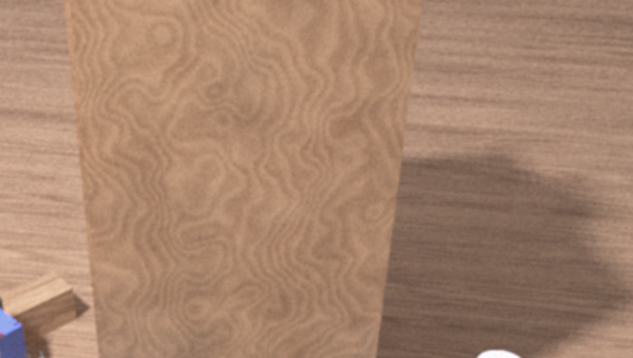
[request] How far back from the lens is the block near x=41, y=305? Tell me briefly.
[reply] 948 millimeters, roughly.
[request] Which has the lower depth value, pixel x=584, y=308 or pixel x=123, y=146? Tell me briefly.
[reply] pixel x=123, y=146
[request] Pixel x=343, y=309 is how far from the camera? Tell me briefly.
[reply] Depth: 753 millimeters.
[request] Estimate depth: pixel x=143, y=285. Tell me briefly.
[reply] I'd say 687 millimeters.
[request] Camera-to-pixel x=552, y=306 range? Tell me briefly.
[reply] Somewhere near 1075 millimeters.
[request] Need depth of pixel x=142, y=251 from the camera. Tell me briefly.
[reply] Approximately 670 millimeters.
